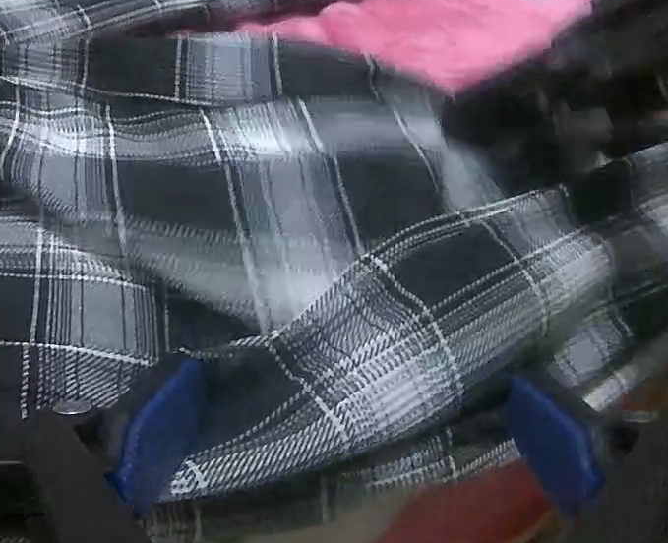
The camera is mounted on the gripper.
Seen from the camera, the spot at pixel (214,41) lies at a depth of 0.232 m.
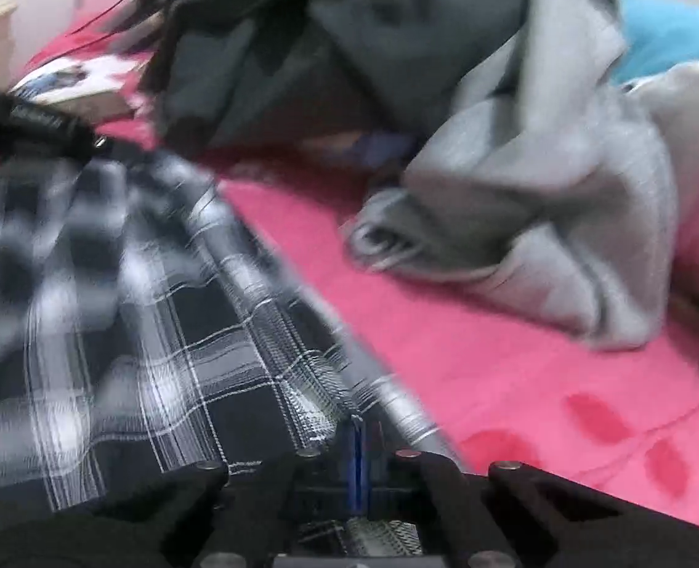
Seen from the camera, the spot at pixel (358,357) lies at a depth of 0.195 m.
